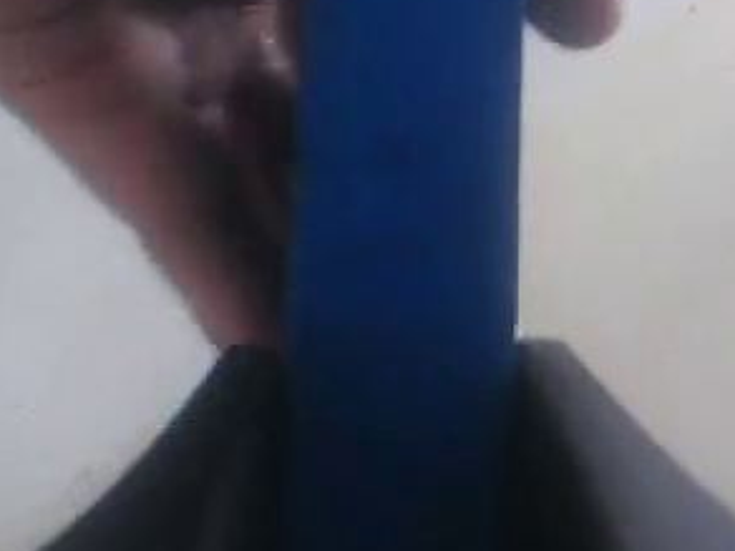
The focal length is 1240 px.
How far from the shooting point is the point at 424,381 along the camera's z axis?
11.0 centimetres

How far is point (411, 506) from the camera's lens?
0.109 meters

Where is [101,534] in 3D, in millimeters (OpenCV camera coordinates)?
(-17, 16, 82)

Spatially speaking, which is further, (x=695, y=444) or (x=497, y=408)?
(x=695, y=444)

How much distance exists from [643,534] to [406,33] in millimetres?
53

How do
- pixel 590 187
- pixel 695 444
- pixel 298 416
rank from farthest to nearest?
pixel 590 187 → pixel 695 444 → pixel 298 416

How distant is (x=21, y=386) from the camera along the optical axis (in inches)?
26.55

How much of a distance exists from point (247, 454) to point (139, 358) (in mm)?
648

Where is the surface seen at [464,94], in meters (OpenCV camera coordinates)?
(0.009, -0.017, 0.114)

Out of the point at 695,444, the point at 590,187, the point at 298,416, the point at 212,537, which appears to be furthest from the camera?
the point at 590,187

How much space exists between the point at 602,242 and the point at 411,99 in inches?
27.79

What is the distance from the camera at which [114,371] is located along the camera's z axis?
0.718 metres

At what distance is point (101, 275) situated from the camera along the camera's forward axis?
2.278 feet

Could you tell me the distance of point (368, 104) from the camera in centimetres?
11.4

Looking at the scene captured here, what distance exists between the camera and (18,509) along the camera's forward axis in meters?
0.694

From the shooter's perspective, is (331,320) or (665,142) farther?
(665,142)

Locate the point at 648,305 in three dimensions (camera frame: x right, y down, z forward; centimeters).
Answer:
(16.5, 1.7, 73.2)

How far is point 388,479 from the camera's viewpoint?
109 millimetres

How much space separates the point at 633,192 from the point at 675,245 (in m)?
0.081

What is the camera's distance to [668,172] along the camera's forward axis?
86.3 centimetres

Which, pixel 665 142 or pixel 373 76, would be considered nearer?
pixel 373 76

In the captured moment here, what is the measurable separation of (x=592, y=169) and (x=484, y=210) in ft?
2.622

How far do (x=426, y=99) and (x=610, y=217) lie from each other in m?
0.733
